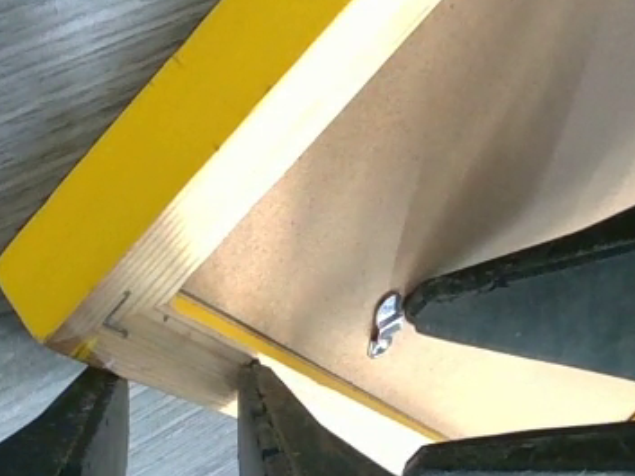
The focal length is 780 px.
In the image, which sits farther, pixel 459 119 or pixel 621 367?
pixel 621 367

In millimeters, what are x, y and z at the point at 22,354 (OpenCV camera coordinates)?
(-53, 21, 134)

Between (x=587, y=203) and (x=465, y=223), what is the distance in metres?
0.055

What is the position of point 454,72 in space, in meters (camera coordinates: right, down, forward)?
(0.024, -0.030, 0.150)

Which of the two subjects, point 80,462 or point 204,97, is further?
point 204,97

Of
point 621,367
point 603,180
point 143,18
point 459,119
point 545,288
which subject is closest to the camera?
point 143,18

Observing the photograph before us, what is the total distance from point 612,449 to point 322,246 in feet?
0.207

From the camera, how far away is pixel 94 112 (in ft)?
0.372

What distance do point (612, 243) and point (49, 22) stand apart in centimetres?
12.3

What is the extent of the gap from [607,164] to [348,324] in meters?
0.088

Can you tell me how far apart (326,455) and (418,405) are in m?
0.147

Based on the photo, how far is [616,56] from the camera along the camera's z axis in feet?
0.616

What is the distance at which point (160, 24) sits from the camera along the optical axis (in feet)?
0.368

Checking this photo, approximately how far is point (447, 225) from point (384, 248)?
2.0 centimetres

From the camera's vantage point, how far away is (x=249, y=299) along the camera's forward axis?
14.9 cm

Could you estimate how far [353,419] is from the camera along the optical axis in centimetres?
20.4

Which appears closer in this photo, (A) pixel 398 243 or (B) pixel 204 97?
(B) pixel 204 97

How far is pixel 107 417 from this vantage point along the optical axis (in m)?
0.108

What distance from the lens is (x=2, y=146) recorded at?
0.106 metres

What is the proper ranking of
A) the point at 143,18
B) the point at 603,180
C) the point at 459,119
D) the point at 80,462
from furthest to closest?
1. the point at 603,180
2. the point at 459,119
3. the point at 143,18
4. the point at 80,462

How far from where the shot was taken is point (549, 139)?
0.191 meters

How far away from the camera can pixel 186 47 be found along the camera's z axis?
0.114 m

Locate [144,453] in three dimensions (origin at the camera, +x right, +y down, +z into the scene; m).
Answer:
(-0.042, 0.052, 0.181)
